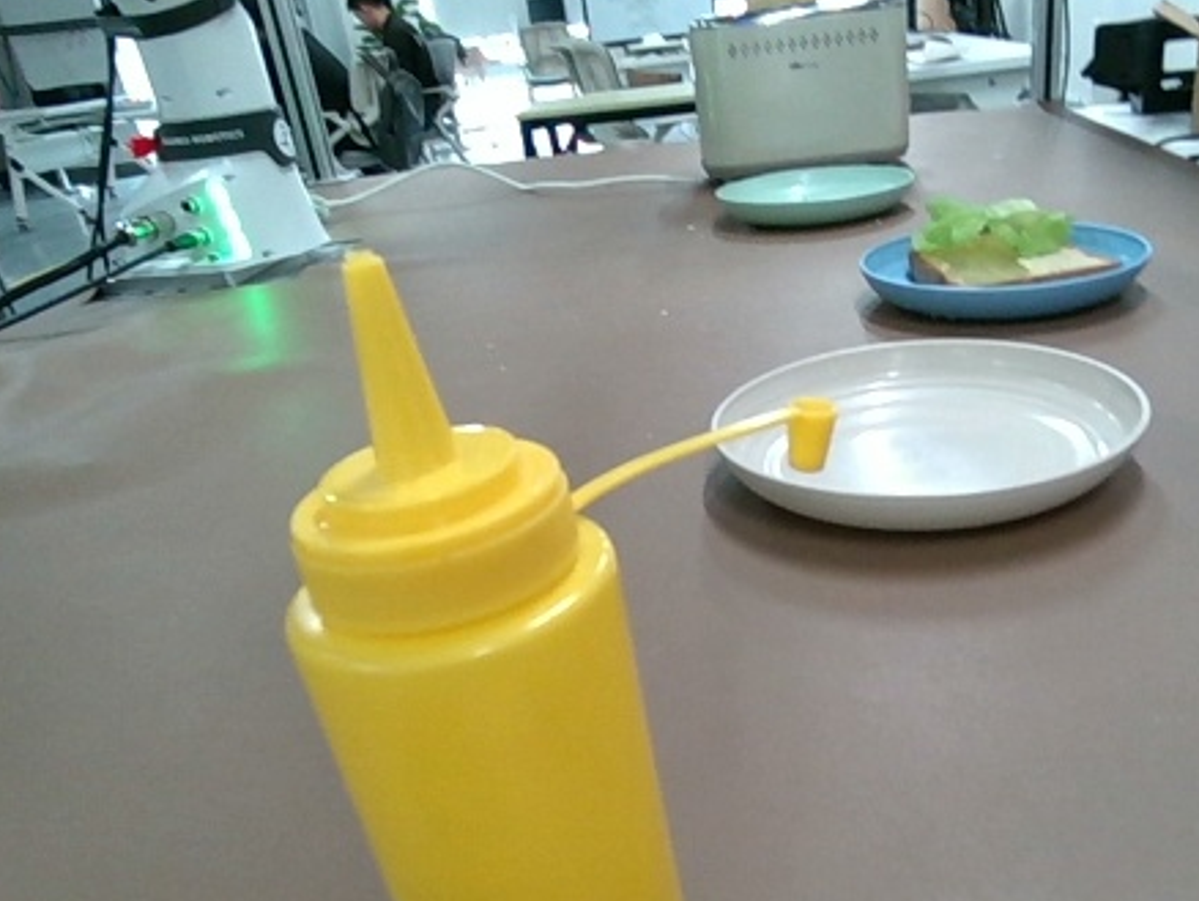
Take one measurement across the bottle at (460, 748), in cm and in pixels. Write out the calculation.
Physical span: about 4.2 cm
Opposite edges: (342, 772), (640, 713)
Span in the image = sqrt((640 - 342)^2 + (772 - 713)^2) = 304 px
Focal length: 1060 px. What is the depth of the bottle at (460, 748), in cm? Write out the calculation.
Distance from the camera = focal length * physical span / span in the image = 1060 * 4.2 / 304 = 14.6 cm
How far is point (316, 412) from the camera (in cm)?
66.5
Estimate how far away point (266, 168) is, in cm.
106.6
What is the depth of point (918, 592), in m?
0.40
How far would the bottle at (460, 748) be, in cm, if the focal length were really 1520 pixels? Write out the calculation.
Distance from the camera = focal length * physical span / span in the image = 1520 * 4.2 / 304 = 21.0 cm
